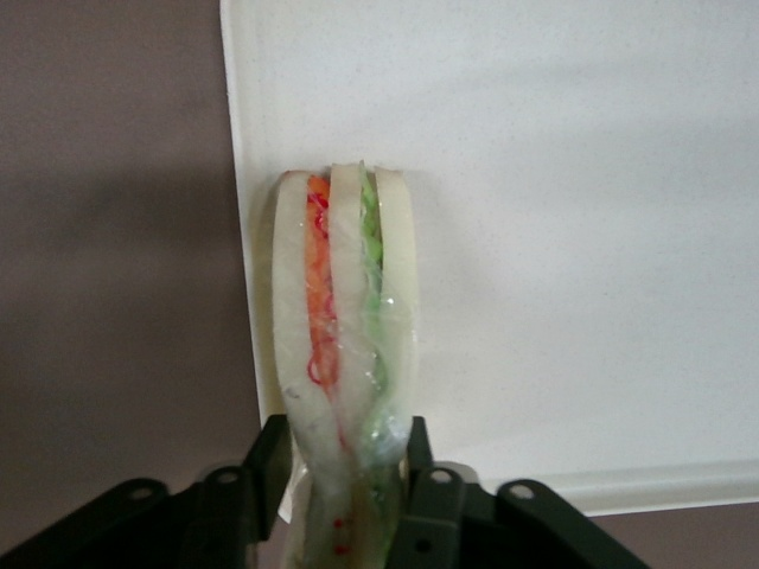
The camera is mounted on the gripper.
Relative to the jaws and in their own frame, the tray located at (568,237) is 0.097 m to the right, 0.068 m up and 0.056 m forward.
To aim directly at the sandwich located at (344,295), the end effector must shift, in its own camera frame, up.
